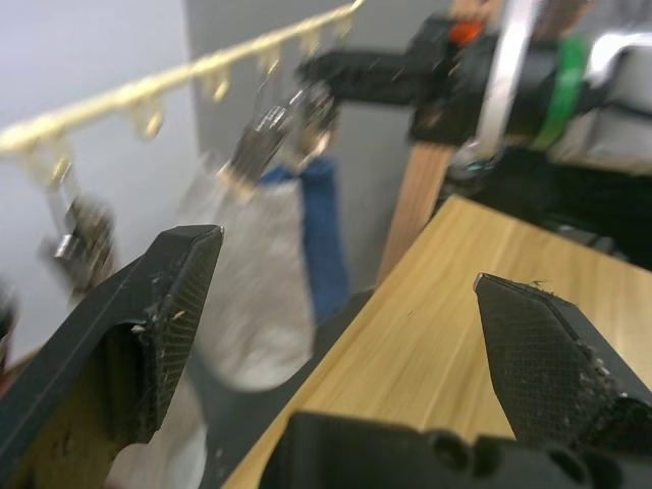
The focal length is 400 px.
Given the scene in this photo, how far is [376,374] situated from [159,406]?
31.1cm

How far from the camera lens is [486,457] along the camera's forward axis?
0.052m

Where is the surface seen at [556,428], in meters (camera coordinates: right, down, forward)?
(0.043, 0.034, 0.072)

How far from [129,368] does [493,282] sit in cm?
8.7

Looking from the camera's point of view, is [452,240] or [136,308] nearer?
[136,308]

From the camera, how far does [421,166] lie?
48.9 cm

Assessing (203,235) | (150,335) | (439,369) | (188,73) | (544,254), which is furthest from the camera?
(544,254)

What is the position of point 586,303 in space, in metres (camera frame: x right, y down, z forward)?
(0.284, 0.065, 0.428)

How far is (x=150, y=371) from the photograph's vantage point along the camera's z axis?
0.066 meters

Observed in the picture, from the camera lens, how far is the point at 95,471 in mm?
64

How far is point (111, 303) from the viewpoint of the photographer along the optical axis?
2.57 inches

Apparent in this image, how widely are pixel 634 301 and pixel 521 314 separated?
0.455 m

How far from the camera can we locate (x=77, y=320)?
6.3 cm

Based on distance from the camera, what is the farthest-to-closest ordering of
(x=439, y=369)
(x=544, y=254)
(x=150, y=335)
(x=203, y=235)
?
(x=544, y=254) > (x=439, y=369) > (x=203, y=235) > (x=150, y=335)

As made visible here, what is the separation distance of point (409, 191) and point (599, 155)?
33.0 centimetres

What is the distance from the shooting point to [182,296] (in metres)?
0.074

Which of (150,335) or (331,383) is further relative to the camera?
(331,383)

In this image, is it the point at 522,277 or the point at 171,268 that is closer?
the point at 171,268

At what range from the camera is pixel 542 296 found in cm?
8.5

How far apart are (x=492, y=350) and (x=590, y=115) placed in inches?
5.61

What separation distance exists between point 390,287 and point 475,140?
0.867 ft

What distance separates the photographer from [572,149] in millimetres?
192

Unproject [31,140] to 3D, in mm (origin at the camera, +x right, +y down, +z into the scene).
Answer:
(-98, -34, 132)
